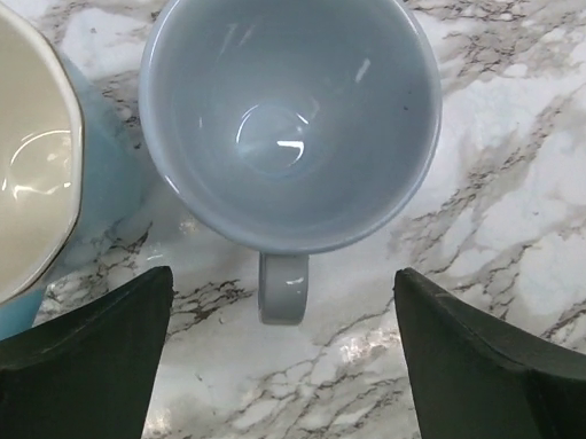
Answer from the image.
Input: The light blue cream-lined mug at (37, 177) is fixed in place; which horizontal direction should the handle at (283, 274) be shifted to reach it?
Output: left
Input: Seen from the camera, does the light blue cream-lined mug have to move closer or farther to get over to the handle?
Output: closer
Input: To get the handle onto the light blue cream-lined mug, is the required image direction down or up?
Output: up
